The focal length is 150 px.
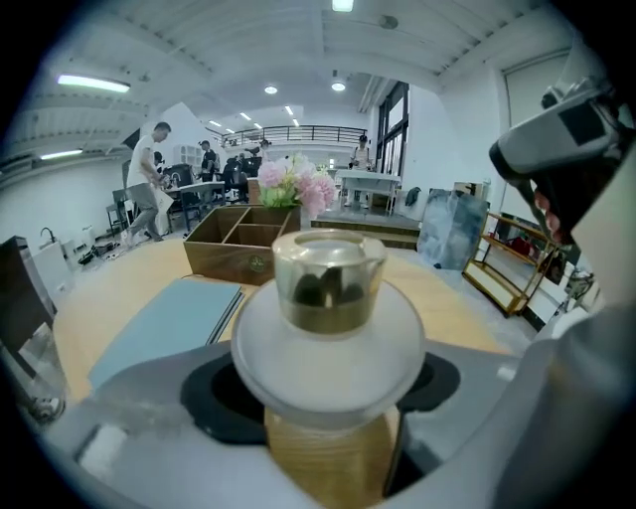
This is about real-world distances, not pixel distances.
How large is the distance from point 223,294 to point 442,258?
1741 millimetres

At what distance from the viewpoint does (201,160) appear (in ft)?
11.51

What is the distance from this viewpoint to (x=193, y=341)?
119 mm

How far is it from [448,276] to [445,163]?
1679 mm

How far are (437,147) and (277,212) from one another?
2857mm

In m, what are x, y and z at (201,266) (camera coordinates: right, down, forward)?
(-0.205, 0.015, 0.216)

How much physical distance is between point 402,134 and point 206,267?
4.71 meters

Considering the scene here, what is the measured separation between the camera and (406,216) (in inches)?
98.08

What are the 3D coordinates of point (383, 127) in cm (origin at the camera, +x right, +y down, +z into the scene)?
(220.0, -463.7, 411.6)

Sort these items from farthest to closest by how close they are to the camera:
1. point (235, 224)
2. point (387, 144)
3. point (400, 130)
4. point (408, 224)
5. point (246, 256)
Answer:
point (387, 144) → point (400, 130) → point (408, 224) → point (235, 224) → point (246, 256)

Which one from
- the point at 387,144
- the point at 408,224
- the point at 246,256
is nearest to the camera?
the point at 246,256

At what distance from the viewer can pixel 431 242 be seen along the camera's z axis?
4.676 ft

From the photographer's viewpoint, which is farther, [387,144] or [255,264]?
[387,144]

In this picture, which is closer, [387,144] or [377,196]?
[377,196]

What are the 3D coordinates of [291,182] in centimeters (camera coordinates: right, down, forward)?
(-4.3, -11.0, 20.3)

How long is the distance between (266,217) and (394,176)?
2.77 meters

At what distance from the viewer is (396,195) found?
285.6 centimetres

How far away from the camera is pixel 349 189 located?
277.6 centimetres

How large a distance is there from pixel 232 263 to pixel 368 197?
3.66m

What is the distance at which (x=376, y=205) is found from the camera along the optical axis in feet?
11.13

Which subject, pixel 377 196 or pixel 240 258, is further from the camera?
pixel 377 196

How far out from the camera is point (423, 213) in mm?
2020

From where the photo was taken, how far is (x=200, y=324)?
5.49 inches
